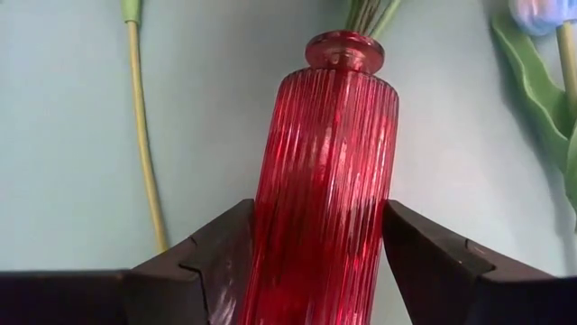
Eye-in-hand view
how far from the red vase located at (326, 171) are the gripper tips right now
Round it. 2 centimeters
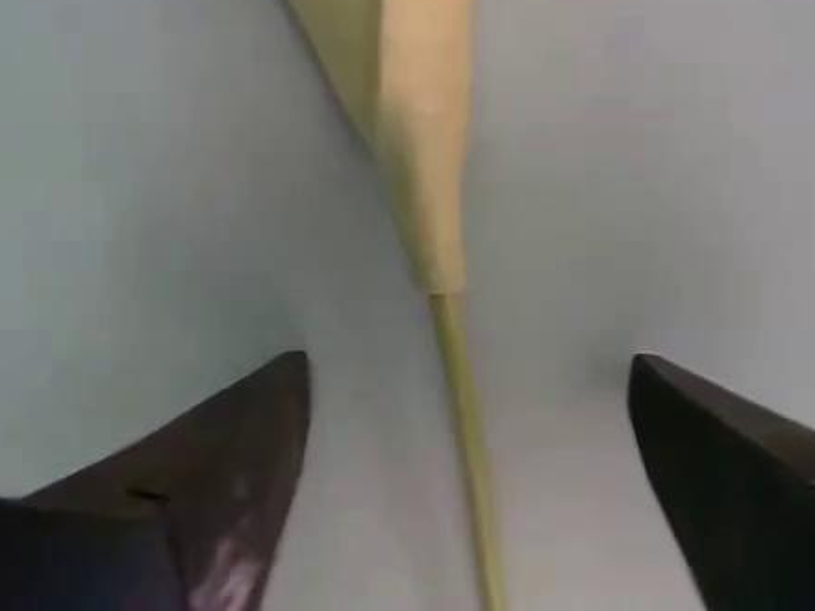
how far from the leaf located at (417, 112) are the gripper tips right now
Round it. 5 centimeters
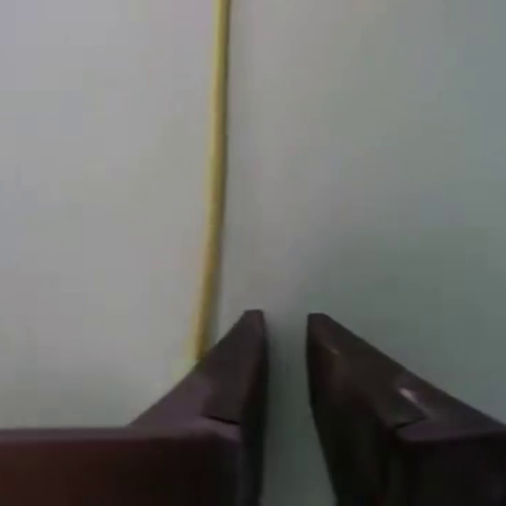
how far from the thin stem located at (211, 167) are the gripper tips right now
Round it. 5 centimeters
